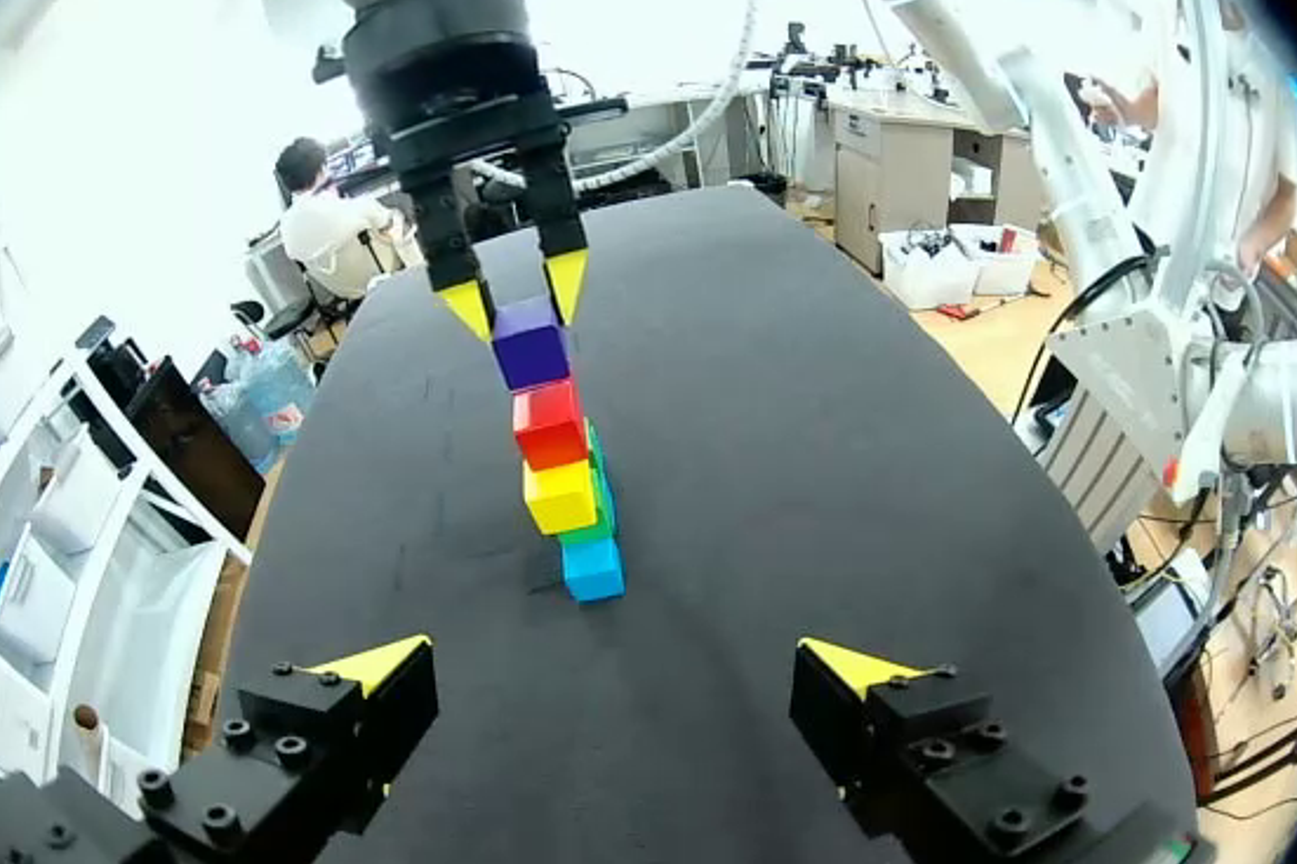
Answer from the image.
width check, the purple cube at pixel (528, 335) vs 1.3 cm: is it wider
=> Yes
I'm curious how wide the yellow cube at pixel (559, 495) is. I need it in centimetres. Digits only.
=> 3.4
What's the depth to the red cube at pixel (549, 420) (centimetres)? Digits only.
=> 23.8
